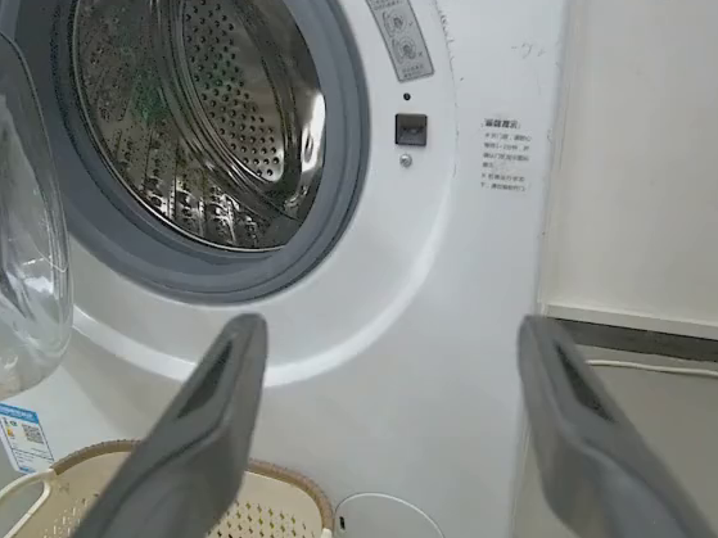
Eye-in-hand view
The estimated distance from the washing machine at [456, 226] to the surface at [394, 419] is 7 inches.
Measured in 3D, the distance from the surface at [674, 12] to the surface at [212, 405] is 35 inches.
The front-to-back separation from the washing machine at [456, 226] back to the surface at [627, 77] is 16 inches.
Measured from the camera, the surface at [321, 227] is 20 inches away.
The depth at the surface at [394, 419] is 21 inches.
The distance between the camera and the surface at [674, 12] comes out to 32 inches.
